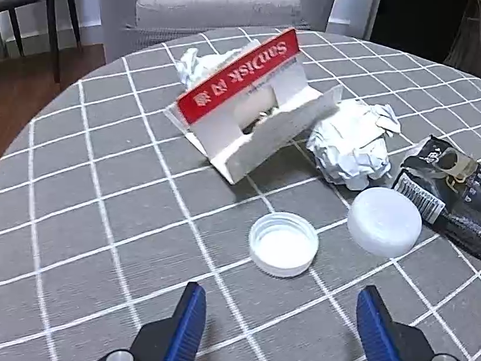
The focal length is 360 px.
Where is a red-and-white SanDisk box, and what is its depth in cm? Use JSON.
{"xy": [247, 110], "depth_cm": 19.3}
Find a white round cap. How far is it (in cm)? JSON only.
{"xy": [384, 220], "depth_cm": 17.5}
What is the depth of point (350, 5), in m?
1.567
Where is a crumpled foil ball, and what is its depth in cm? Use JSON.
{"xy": [353, 148], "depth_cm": 18.3}
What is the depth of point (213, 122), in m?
0.184
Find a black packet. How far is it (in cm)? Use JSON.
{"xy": [458, 198], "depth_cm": 17.9}
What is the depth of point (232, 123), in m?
0.193
